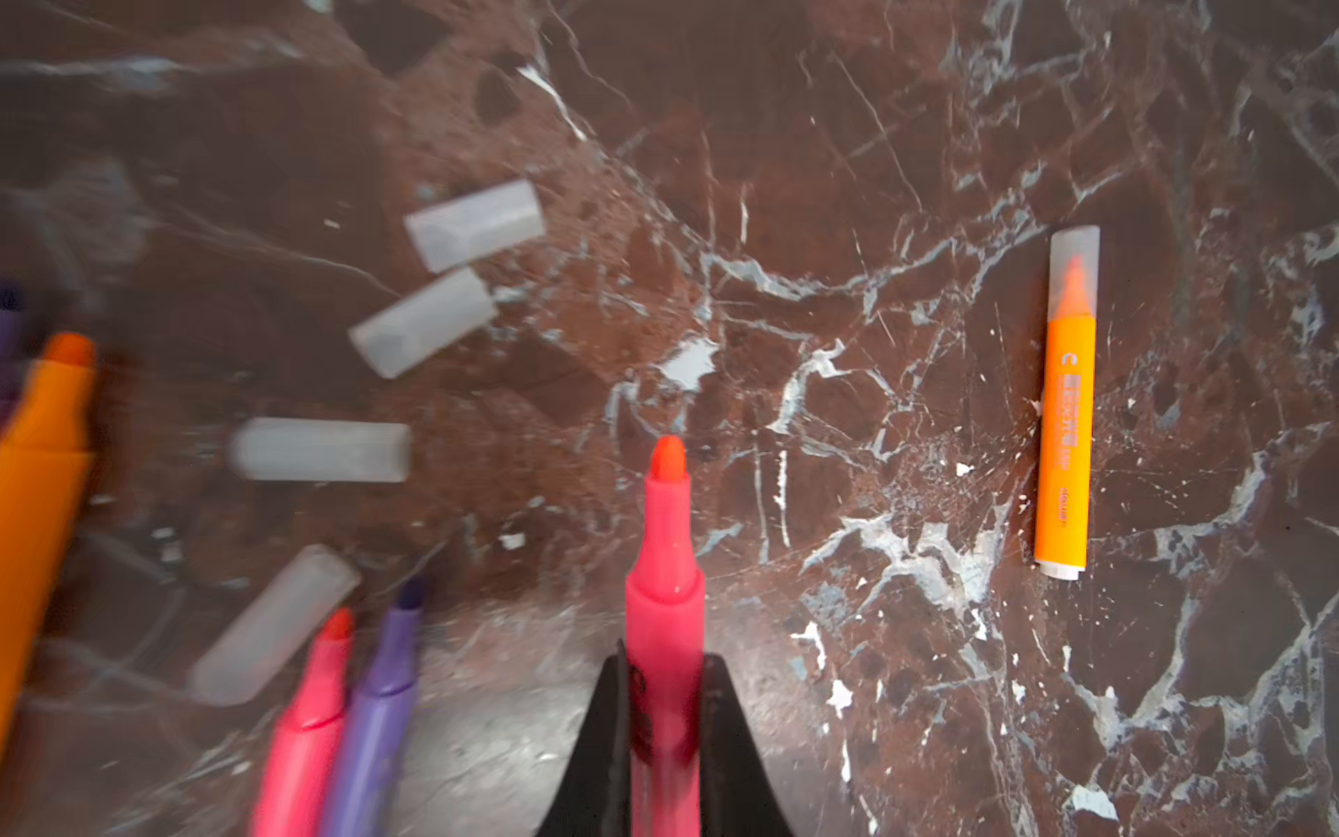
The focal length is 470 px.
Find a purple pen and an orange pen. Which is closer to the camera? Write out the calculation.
Purple pen: pixel (360, 789), depth ≈ 12.1 cm
Orange pen: pixel (1071, 312), depth ≈ 19.2 cm
Depths: 12.1 < 19.2
Closer: purple pen
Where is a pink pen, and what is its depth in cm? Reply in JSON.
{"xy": [309, 734], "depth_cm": 11.9}
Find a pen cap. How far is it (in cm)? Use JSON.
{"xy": [290, 608], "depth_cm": 12.1}
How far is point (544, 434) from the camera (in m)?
0.148
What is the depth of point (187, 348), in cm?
12.6
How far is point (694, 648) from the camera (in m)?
0.084
